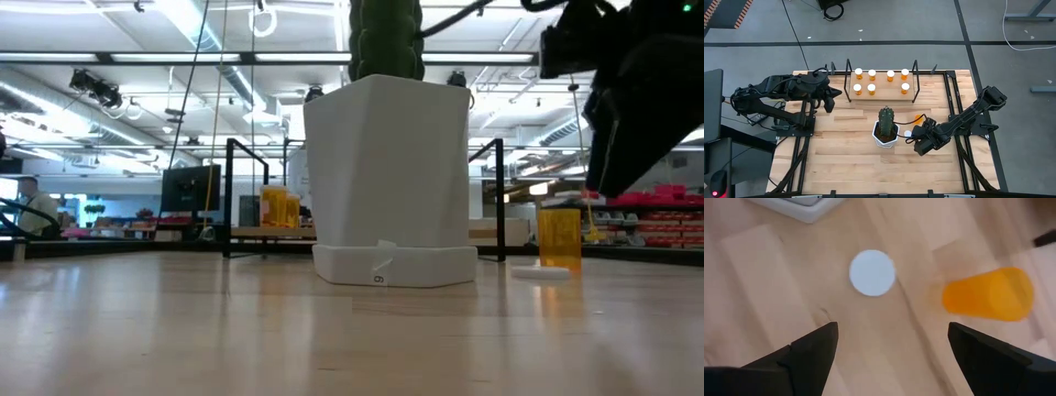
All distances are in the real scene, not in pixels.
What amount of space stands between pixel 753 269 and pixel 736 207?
5.7 centimetres

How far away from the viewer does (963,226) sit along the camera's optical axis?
20.3 centimetres

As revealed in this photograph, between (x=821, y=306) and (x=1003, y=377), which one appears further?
(x=821, y=306)

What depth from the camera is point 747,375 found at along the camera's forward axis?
0.042m

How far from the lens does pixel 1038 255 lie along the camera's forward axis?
0.224 m

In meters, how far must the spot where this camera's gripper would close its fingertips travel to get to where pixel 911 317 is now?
0.082

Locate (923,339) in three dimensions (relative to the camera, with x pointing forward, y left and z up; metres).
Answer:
(0.189, -0.047, -0.044)

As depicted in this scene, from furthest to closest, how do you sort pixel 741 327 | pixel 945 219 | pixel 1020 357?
pixel 945 219, pixel 741 327, pixel 1020 357

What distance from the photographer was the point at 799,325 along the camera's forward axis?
166mm

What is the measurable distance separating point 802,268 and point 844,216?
65mm

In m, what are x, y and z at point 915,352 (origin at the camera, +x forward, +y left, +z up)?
(0.187, -0.038, -0.057)

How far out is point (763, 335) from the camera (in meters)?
0.160

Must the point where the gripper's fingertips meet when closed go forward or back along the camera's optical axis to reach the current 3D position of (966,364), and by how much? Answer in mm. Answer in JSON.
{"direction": "back", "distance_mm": 21}

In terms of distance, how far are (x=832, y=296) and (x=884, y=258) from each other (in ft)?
0.211

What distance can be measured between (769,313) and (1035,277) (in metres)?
0.305

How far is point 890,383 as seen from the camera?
0.592 ft

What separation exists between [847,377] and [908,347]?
68mm

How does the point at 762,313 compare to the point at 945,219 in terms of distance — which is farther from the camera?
the point at 945,219

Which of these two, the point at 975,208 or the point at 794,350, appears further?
the point at 975,208

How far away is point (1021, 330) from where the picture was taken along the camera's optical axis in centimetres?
21.6

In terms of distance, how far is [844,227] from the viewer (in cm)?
17.6

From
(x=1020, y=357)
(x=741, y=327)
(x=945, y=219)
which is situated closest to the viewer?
(x=1020, y=357)

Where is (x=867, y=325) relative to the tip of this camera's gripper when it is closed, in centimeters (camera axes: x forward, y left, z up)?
(6.8, 2.2, -0.9)

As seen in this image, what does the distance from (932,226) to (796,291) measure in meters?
0.156

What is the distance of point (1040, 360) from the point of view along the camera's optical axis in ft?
0.203

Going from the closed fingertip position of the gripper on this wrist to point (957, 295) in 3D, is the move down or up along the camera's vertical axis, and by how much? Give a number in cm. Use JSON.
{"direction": "up", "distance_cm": 2.1}

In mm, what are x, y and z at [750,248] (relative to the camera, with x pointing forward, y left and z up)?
(160, 116, 45)
